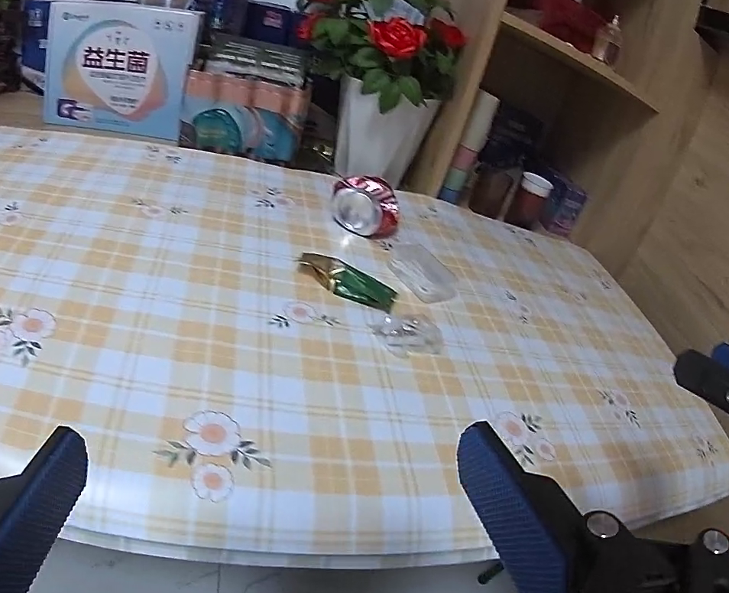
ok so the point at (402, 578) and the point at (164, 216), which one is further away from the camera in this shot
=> the point at (402, 578)
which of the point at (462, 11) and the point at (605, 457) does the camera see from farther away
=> the point at (462, 11)
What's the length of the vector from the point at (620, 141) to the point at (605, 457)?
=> 28.7 inches
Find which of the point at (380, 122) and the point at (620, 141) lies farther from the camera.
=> the point at (620, 141)
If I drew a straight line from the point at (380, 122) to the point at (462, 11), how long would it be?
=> 11.0 inches
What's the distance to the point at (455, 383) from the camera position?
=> 17.2 inches
